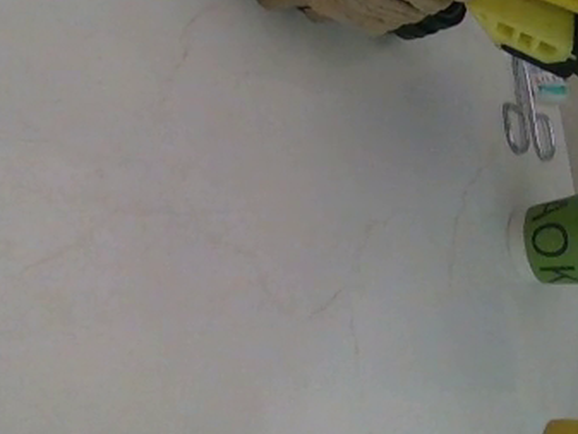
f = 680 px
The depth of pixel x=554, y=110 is 731 mm.
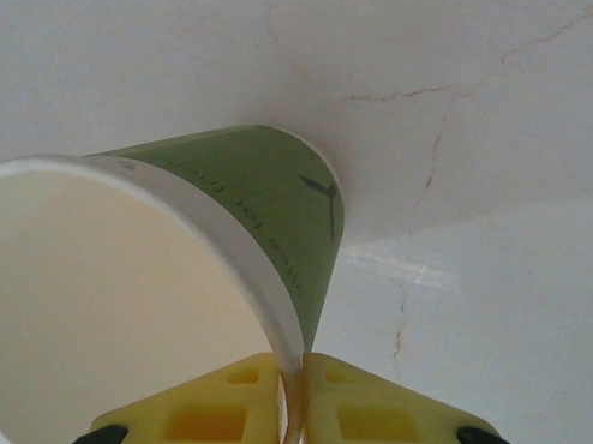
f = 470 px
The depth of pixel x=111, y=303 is 139 mm.
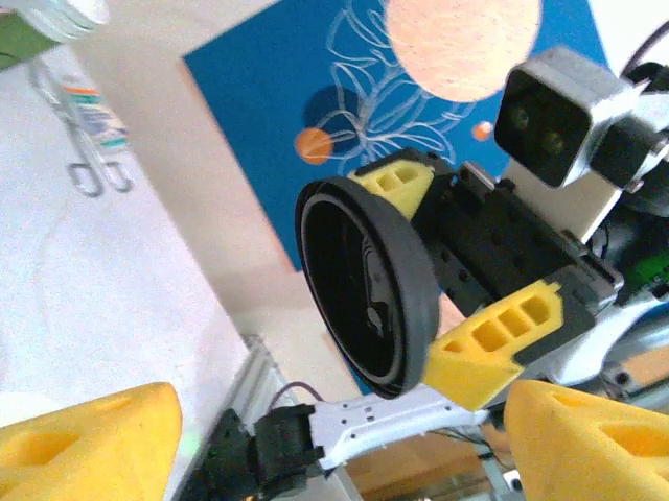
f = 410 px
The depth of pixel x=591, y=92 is 144 mm.
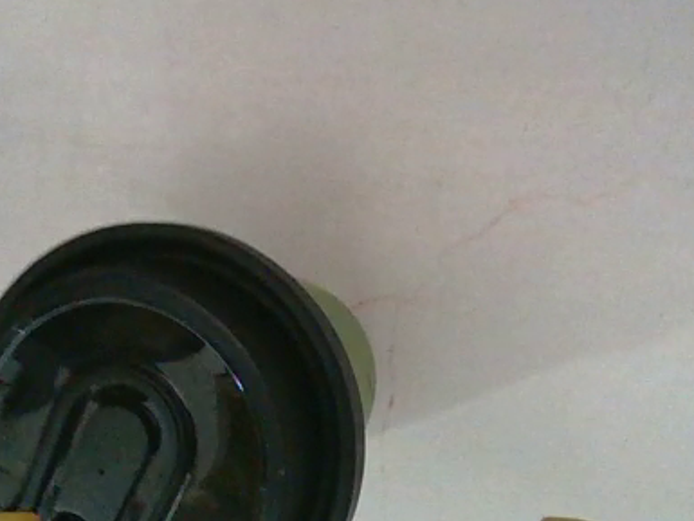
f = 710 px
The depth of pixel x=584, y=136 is 229 mm.
